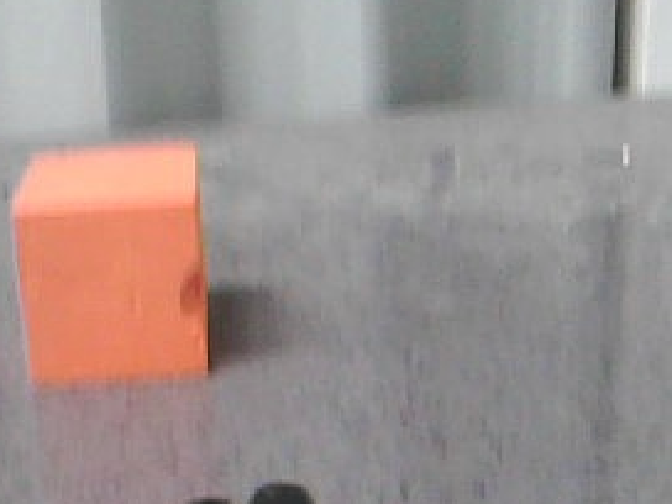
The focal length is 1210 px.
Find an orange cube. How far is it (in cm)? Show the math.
Pixel: (107, 231)
Edge pixels: (19, 271), (204, 257)
Size in pixels = sqrt((204 - 19)**2 + (271 - 257)**2) = 186 px
True size ~ 6.1 cm
Depth = focal length * true size / size in pixels = 1210 * 6.1 / 186 = 39.7 cm
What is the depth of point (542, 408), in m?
0.368
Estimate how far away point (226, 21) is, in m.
0.723
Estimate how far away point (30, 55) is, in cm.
73.0
